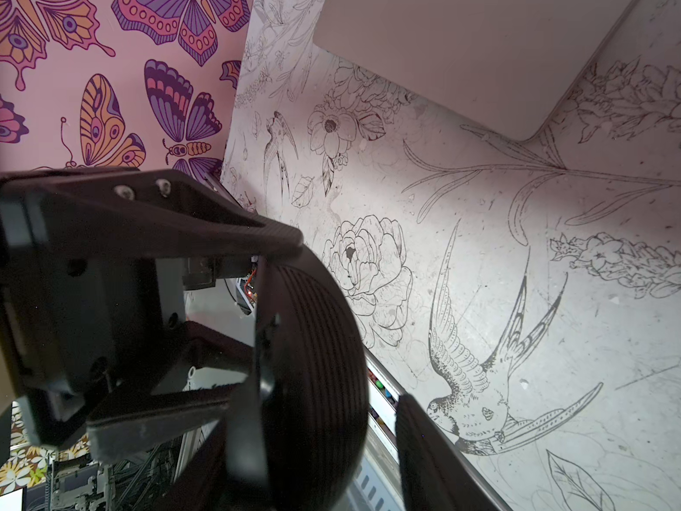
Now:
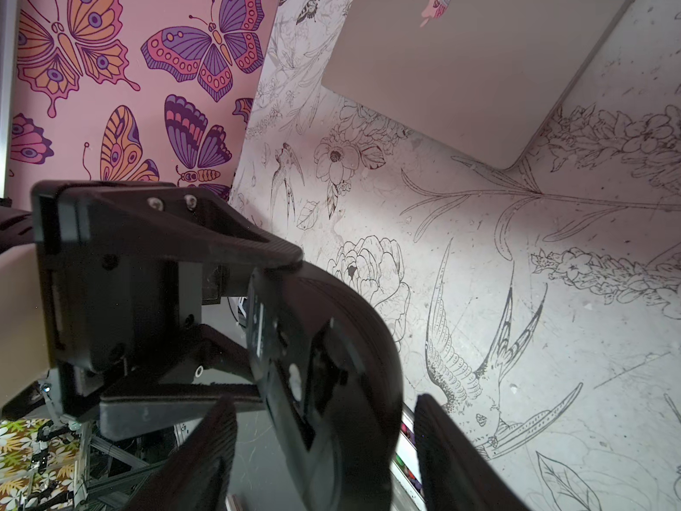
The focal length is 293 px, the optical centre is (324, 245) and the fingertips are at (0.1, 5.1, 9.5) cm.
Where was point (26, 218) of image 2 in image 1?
out of view
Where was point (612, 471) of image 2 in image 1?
[631, 476]
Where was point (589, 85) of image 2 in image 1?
[634, 33]
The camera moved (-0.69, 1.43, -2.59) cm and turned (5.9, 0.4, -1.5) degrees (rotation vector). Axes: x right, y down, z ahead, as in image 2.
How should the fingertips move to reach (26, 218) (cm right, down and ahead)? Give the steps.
In image 1: out of view, so can't triangulate
Depth ≈ 16.2 cm
Right of the camera = (x - centre x) * depth / focal length = (26 - 324) * 16.2 / 293 = -16.5 cm
Down from the camera = (y - centre y) * depth / focal length = (218 - 245) * 16.2 / 293 = -1.5 cm
Offset = (right, down, depth) - fingertips = (-16.5, -1.5, 16.2) - (0.1, 5.1, 9.5) = (-16.6, -6.6, 6.7) cm
Between the fingers? no
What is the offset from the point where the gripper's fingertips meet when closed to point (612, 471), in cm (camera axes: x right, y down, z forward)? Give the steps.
In image 1: (631, 476)
Lens distortion: small
With the camera's turn undone = (631, 476) rotated by (-5.9, -0.4, 1.5) degrees = (649, 536)
Disparity in y = 536 - 471 = 65 px
Pixels from centre = 536 - 245 = 291 px
Depth = (focal length * move down - pixels from centre * move ahead) / disparity = (293 * 1.43 - 291 * (-2.59)) / 65 = (418.99 - (-753.69)) / 65 = 1172.68 / 65 = 18.0 cm
Right of the camera ≈ 17.7 cm
Down from the camera ≈ 13.0 cm
Offset = (right, down, depth) - fingertips = (17.7, 13.0, 18.0) - (0.1, 5.1, 9.5) = (17.6, 7.9, 8.5) cm
Between the fingers? no
